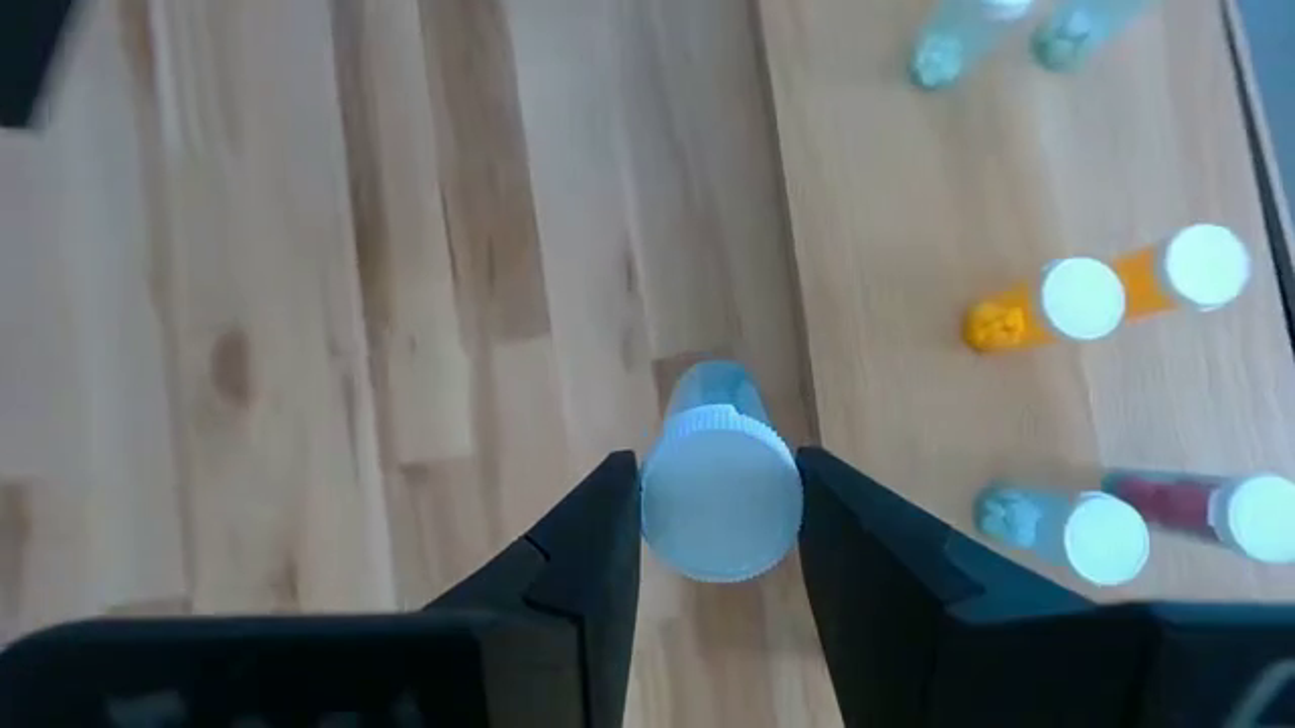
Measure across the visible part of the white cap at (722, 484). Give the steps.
True size: about 2.7 cm
Opposite edges: (722, 405), (722, 581)
Size in the image = 581 - 405 = 176 px
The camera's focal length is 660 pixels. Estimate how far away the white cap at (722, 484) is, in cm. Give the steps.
Depth = focal length * true size / size in the image = 660 * 2.7 / 176 = 10.1 cm
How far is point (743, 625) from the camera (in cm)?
30.2
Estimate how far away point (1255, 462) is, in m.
0.265
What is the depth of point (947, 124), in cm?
27.7
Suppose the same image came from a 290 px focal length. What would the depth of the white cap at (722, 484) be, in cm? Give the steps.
Depth = focal length * true size / size in the image = 290 * 2.7 / 176 = 4.4 cm
